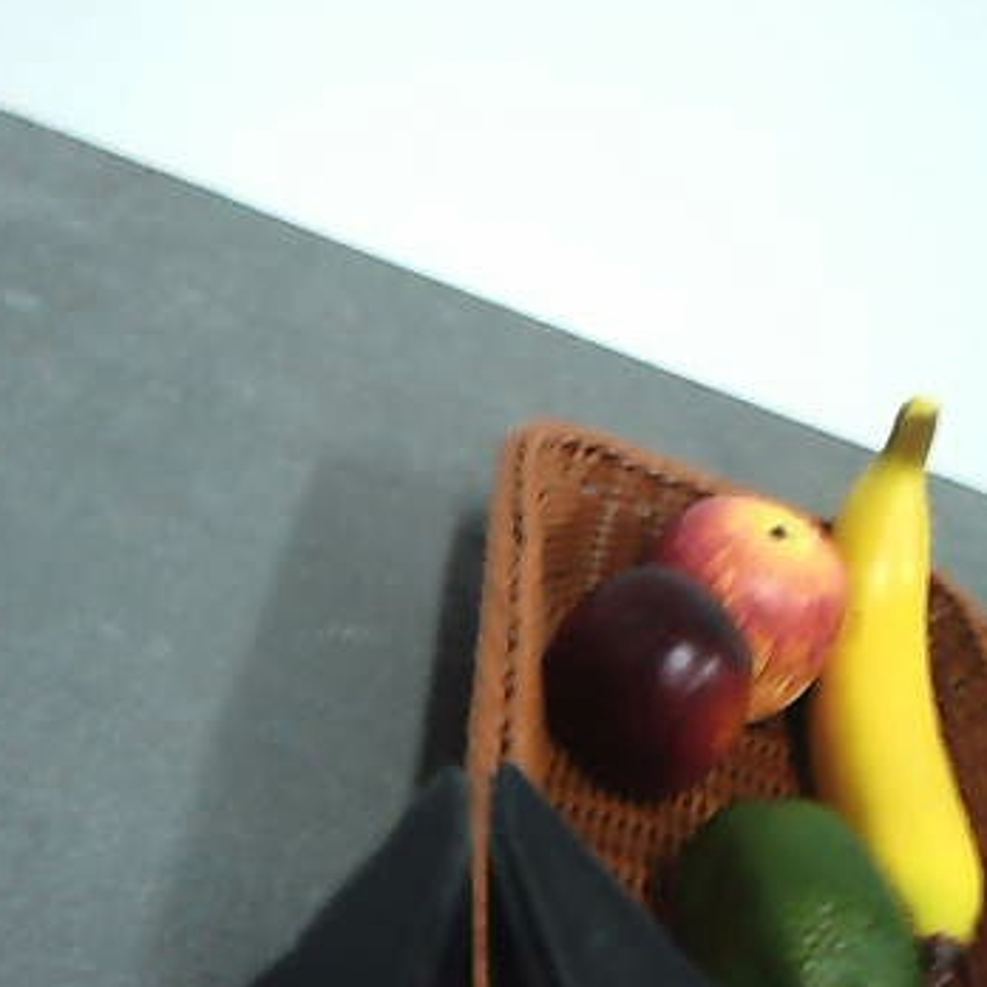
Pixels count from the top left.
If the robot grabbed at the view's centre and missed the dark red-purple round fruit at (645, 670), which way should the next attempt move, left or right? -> right
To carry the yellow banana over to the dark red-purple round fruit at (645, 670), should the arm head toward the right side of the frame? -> no
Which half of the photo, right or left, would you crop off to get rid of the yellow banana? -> right
